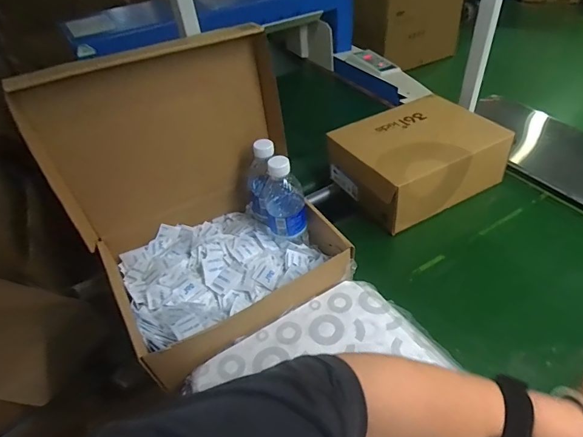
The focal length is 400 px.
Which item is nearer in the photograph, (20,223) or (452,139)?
(452,139)

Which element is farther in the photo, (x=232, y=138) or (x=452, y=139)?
(x=452, y=139)

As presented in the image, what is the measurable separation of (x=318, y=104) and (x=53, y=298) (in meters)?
1.011

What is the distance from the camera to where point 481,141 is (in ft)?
2.503

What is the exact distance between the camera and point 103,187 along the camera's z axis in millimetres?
548

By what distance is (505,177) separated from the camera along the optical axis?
83.6cm

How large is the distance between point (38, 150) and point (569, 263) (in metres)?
0.810

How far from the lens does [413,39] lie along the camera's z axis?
221.8cm

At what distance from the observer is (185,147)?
1.950 feet

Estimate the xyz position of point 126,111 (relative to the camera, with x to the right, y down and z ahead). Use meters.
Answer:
(-0.195, -0.126, 0.496)

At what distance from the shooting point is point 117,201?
57.1cm

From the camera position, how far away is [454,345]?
0.574 meters

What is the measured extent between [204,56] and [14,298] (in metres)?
0.609

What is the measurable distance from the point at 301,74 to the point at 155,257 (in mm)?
1007

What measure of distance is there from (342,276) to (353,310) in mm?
55

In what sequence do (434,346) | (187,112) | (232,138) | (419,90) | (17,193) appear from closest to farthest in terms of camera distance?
1. (434,346)
2. (187,112)
3. (232,138)
4. (17,193)
5. (419,90)

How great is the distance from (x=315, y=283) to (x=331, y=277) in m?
0.027

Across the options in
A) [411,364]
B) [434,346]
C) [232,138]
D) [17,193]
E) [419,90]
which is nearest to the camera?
[411,364]

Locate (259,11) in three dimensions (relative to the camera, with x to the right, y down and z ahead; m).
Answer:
(-0.095, -0.634, 1.262)

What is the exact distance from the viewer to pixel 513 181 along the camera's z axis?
0.826 m

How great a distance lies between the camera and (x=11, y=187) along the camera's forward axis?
1025 mm

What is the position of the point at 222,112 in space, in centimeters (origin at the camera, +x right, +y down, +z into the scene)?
(-9.9, -15.4, 59.9)
